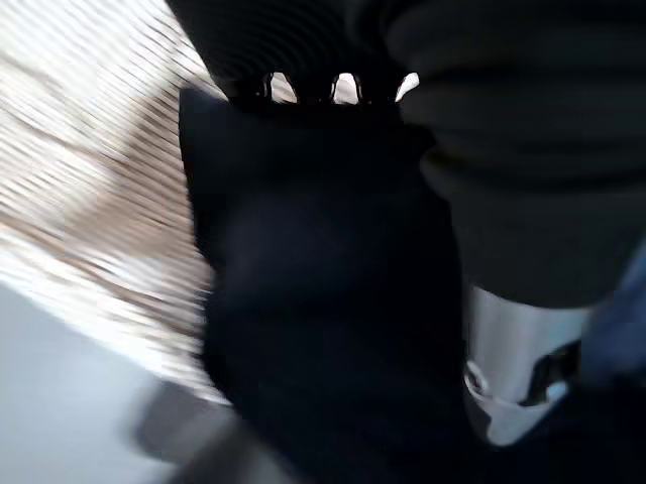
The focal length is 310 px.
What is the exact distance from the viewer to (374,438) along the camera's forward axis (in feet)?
0.41

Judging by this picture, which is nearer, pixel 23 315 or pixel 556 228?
pixel 556 228

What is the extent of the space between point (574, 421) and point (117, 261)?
244mm

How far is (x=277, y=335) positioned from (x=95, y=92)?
184mm

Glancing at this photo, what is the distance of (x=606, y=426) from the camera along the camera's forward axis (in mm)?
132

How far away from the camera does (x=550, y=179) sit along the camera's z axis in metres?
0.06

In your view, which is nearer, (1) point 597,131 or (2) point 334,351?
(1) point 597,131

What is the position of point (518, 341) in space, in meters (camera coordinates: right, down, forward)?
(0.046, 0.020, 0.078)

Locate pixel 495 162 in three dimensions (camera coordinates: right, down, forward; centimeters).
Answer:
(3.0, -1.8, 5.9)

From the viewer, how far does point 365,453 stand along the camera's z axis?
0.13 m

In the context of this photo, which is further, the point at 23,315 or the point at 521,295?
the point at 23,315

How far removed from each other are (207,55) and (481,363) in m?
0.12

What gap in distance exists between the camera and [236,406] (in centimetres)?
15.1

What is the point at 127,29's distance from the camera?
18.7 centimetres

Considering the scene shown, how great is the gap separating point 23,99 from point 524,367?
282 mm

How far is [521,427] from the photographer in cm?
9.5

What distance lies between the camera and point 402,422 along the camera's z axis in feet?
0.41
